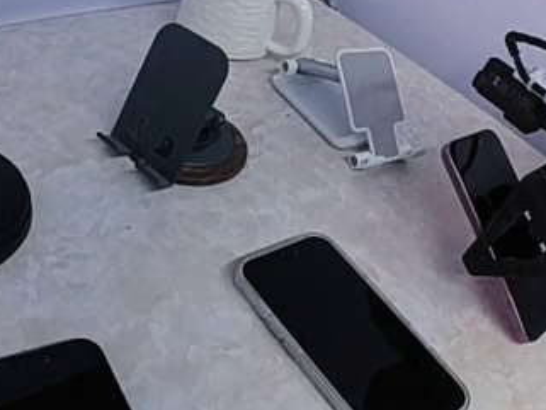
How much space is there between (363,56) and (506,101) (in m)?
0.151

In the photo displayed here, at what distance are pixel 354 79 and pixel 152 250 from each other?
0.734 ft

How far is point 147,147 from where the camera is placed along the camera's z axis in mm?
407

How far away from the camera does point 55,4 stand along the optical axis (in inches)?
22.48

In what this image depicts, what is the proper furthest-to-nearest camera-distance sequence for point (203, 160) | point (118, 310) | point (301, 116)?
1. point (301, 116)
2. point (203, 160)
3. point (118, 310)

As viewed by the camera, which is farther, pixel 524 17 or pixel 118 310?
pixel 524 17

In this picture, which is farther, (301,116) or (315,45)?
(315,45)

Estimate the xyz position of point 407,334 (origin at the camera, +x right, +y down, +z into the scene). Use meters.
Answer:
(0.081, 0.077, 0.348)

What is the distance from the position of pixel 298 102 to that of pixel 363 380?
0.287 m

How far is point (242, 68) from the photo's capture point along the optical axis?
56.0cm

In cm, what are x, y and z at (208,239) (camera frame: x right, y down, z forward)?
(-4.1, 2.2, 38.0)

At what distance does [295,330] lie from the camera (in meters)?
0.329

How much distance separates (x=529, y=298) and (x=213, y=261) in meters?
0.214

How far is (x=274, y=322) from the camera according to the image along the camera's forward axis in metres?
0.334

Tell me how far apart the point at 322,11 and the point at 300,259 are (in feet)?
1.508

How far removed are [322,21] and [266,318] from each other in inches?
18.42

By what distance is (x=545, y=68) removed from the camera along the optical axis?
2.111 feet

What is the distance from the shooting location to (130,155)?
1.357 feet

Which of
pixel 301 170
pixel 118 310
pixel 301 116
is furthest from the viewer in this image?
pixel 301 116

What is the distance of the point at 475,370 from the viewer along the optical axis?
35.3 centimetres

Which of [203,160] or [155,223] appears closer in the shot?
[155,223]

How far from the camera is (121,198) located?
0.386m

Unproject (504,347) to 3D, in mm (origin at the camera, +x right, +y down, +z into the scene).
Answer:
(154, 95, 374)
